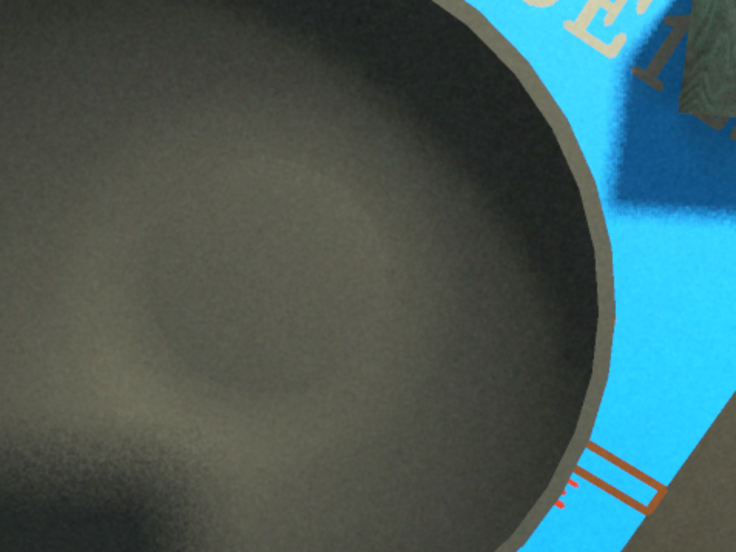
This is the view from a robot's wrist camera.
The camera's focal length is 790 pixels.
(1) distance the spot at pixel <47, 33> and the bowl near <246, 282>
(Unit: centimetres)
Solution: approximately 6.3 cm
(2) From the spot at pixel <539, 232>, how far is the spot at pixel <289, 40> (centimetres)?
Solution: approximately 6.1 cm
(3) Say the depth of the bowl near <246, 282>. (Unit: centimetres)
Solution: approximately 17.4 cm
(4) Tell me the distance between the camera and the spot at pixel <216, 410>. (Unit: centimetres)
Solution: approximately 17.9 cm
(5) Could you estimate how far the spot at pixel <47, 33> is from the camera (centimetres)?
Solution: approximately 14.0 cm
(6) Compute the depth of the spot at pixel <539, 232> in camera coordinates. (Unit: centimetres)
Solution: approximately 14.7 cm
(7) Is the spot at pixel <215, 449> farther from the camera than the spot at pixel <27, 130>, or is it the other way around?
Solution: the spot at pixel <215, 449>
